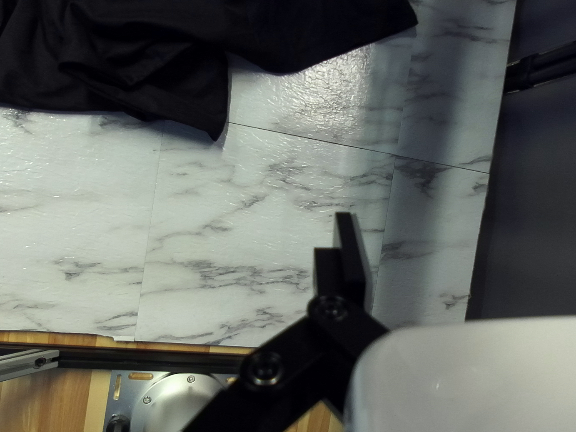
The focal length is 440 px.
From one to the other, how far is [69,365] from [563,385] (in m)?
0.547

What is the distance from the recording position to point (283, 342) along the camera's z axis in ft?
0.336

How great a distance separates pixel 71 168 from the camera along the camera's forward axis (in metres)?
0.495

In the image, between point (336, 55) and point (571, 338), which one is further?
point (336, 55)

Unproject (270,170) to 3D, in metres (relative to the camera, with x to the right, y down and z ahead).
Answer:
(-0.022, -0.058, 0.556)

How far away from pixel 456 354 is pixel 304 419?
0.578m

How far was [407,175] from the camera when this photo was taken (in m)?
0.608

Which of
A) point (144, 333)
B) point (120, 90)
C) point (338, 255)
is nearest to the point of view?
point (338, 255)

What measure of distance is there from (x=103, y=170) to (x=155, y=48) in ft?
0.489

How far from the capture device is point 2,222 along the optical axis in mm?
480

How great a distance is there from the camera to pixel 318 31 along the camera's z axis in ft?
1.831

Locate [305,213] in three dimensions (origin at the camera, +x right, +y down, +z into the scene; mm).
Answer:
(23, -3, 571)

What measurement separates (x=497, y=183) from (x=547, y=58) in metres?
0.181

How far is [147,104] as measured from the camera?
0.494m

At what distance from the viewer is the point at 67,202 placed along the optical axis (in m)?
0.496

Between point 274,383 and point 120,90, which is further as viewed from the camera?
point 120,90

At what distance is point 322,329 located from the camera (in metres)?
0.100
